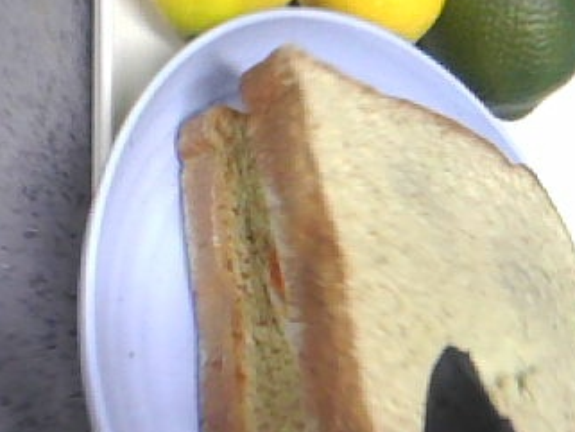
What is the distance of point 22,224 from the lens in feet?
0.82

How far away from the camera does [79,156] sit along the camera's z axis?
0.876ft

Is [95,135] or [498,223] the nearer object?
[95,135]

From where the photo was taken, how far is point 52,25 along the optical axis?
0.901 ft

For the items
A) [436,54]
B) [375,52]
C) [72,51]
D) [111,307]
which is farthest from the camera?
[436,54]

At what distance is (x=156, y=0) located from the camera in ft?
0.91

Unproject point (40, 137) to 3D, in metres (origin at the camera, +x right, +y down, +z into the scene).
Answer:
(-0.074, -0.024, 0.261)

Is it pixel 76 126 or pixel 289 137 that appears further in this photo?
pixel 76 126

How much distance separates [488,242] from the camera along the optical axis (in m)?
0.28

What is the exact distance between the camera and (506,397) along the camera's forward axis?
0.818ft

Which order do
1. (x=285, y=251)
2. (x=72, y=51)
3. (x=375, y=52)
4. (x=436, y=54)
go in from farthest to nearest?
1. (x=436, y=54)
2. (x=375, y=52)
3. (x=72, y=51)
4. (x=285, y=251)

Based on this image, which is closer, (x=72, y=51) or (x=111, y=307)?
(x=111, y=307)

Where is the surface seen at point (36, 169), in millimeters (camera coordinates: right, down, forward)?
(-74, -14, 257)

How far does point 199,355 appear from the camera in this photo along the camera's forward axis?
264 mm

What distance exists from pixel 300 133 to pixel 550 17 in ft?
0.48

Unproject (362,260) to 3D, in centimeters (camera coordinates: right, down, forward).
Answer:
(1.9, 1.2, 22.8)

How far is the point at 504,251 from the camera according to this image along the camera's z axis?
0.939ft

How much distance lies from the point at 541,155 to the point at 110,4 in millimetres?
225

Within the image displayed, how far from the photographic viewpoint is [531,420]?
0.25m

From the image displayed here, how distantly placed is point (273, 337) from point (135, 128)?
7.1 cm

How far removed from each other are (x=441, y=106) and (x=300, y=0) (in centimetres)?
6.3

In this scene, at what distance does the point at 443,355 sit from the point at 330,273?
0.10 meters
